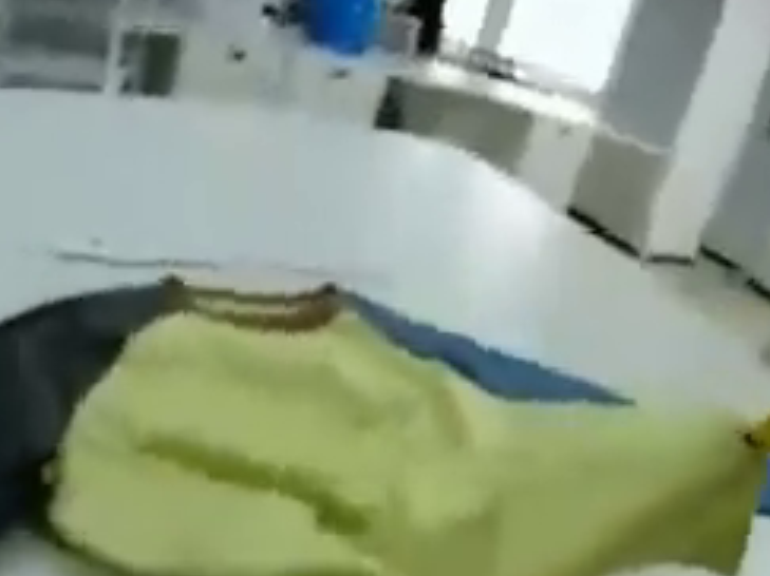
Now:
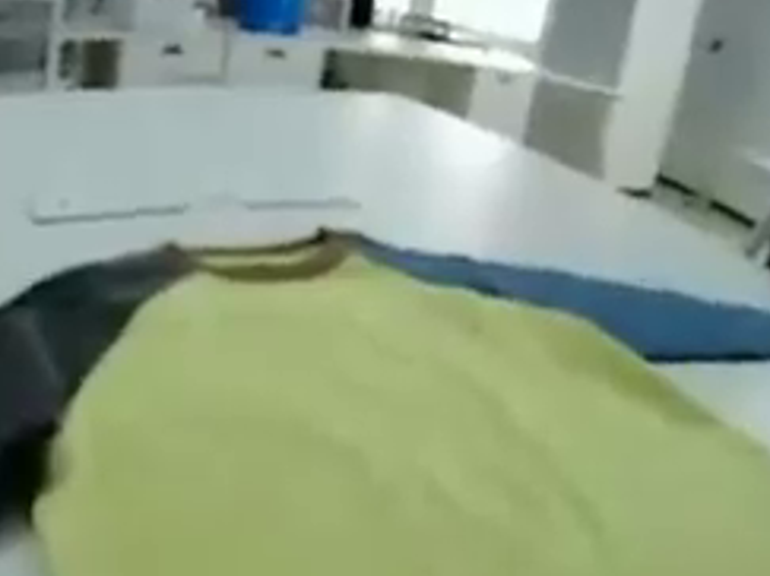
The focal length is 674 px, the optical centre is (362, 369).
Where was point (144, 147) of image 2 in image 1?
[184, 172]
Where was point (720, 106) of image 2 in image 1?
out of view
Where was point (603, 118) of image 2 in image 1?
[655, 181]
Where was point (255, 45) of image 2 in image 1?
[318, 63]
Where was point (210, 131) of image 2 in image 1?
[254, 161]
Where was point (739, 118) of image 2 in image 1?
out of view
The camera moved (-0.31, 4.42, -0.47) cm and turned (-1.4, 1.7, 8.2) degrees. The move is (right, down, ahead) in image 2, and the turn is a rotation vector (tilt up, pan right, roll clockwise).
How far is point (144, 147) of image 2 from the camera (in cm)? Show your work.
In image 1: (184, 172)
Lens distortion: too large to triangulate
Depth ≈ 67.5 cm
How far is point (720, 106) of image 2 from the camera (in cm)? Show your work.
In image 1: out of view, so can't triangulate
Depth ≈ 405.3 cm
